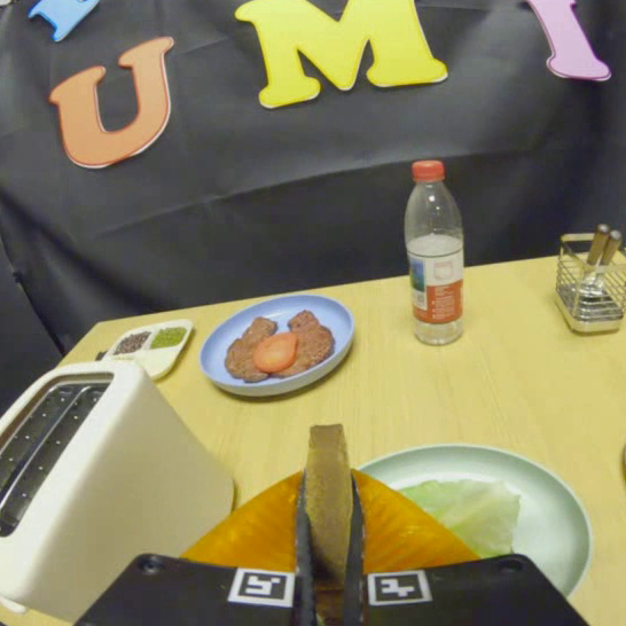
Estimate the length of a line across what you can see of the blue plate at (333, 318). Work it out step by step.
True size ≈ 21.4 cm
Edge pixels: (205, 375), (352, 316)
Size in pixels = √((352 − 205)² + (375 − 316)²) = 158 px
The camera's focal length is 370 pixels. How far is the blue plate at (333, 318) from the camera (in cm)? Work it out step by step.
Depth = focal length × true size ÷ size in pixels = 370 × 21.4 ÷ 158 = 50.1 cm
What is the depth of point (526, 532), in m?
0.191
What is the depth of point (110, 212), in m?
0.663
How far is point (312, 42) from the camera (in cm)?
51.6
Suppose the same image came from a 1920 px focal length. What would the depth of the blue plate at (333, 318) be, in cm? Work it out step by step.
Depth = focal length × true size ÷ size in pixels = 1920 × 21.4 ÷ 158 = 260.1 cm
